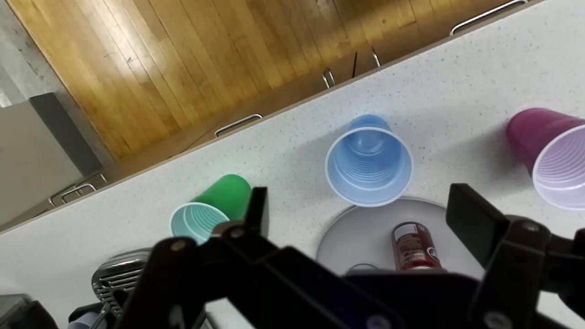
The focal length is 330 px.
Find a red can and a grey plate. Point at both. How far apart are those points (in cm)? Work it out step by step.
Red can: at (415, 252), depth: about 43.0 cm
Grey plate: at (356, 241), depth: about 52.8 cm
Gap in the image plane: about 5.8 cm
Depth gap = 52.8 - 43.0 = 9.8 cm
Total distance = sqrt(gap in the image plane^2 + depth gap^2) = sqrt(5.8^2 + 9.8^2) = 11.4 cm
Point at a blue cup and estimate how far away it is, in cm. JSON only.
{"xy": [368, 160], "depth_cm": 45.3}
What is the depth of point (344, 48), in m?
1.242
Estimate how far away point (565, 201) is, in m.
0.339
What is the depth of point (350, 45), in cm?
123.5
